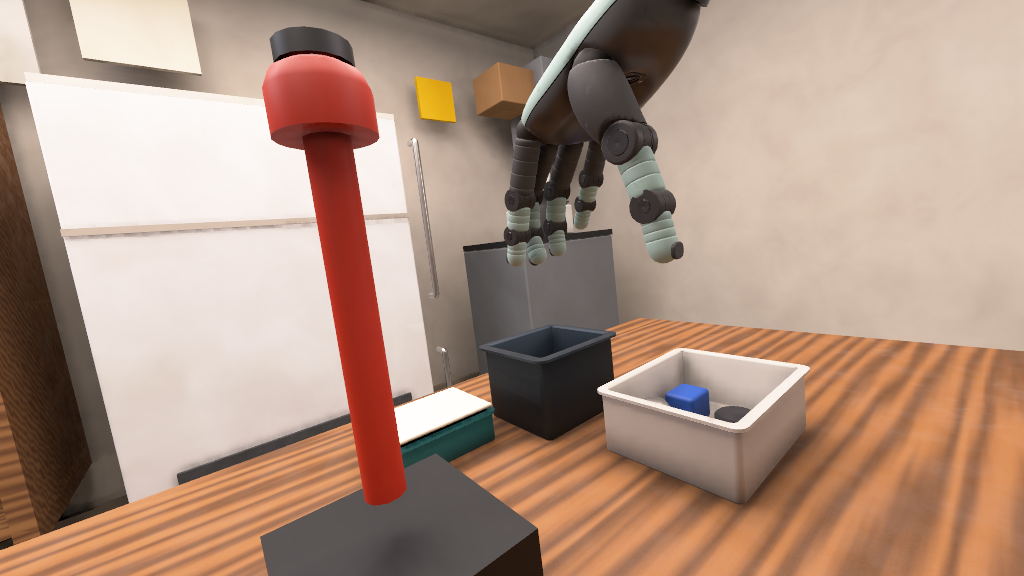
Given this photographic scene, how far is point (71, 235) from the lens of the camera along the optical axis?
1.323 m

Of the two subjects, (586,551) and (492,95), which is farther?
(492,95)

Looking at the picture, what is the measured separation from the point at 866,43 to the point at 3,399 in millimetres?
4021

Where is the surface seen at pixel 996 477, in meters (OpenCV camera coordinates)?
(0.513, 0.201, 0.414)

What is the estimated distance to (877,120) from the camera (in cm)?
207.3

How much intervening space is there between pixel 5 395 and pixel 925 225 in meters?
3.967

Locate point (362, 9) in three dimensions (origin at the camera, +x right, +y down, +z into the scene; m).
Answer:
(-1.084, -2.019, 2.836)

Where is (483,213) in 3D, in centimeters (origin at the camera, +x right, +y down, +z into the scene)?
(-25.7, -67.2, 352.7)

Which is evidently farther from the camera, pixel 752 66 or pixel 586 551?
pixel 752 66

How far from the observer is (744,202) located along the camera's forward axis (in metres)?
2.628

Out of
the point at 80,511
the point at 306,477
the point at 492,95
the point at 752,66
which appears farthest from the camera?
the point at 492,95

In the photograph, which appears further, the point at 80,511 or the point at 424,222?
the point at 80,511

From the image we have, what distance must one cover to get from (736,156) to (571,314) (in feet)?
5.040

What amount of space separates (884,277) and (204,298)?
3326mm

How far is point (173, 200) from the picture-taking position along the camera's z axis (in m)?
1.491

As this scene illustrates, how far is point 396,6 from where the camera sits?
2.945 m

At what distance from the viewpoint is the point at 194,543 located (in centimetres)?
45.9

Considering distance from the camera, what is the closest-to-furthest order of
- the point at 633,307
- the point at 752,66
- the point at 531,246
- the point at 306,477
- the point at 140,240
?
the point at 531,246 → the point at 306,477 → the point at 140,240 → the point at 752,66 → the point at 633,307

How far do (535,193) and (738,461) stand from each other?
0.355 meters

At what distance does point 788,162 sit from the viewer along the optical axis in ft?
7.886

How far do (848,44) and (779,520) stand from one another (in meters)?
2.785

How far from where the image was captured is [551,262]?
242.9 cm

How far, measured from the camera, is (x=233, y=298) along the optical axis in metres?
1.613
